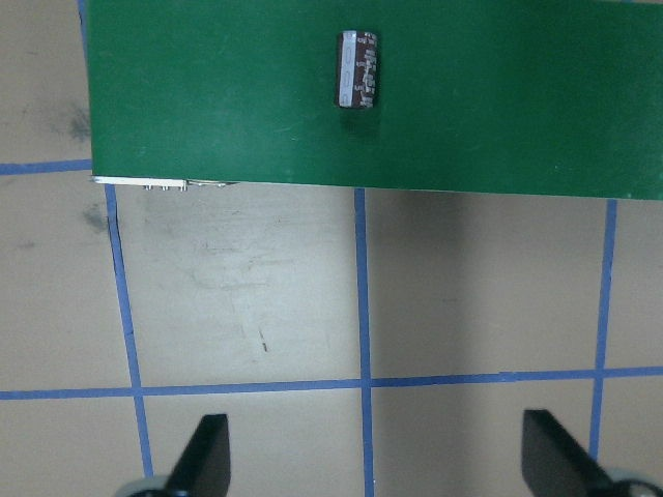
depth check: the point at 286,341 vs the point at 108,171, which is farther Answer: point at 286,341
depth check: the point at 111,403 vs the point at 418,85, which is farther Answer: point at 111,403
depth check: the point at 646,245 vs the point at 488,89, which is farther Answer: point at 646,245
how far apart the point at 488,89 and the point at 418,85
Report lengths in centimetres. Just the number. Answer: 5.5
